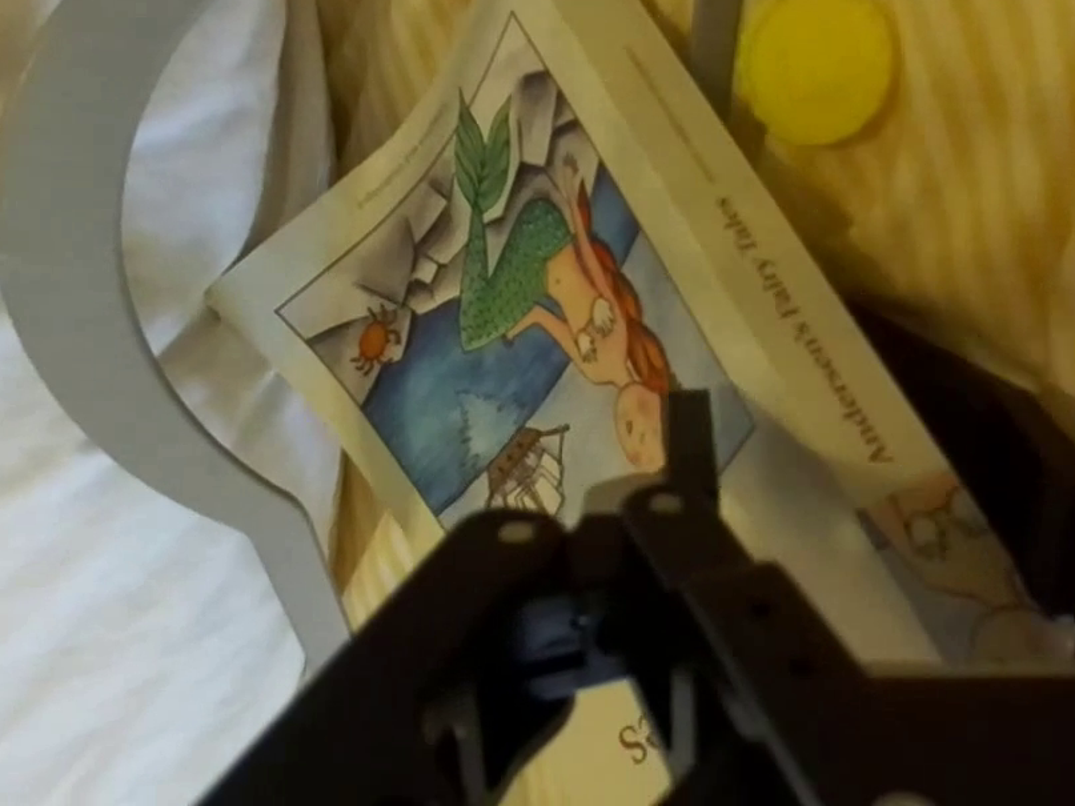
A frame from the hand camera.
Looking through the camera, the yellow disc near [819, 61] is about 191 mm away.
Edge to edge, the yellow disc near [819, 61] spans 33 mm.
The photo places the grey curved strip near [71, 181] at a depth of 172 mm.
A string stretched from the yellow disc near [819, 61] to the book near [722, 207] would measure 41 mm.
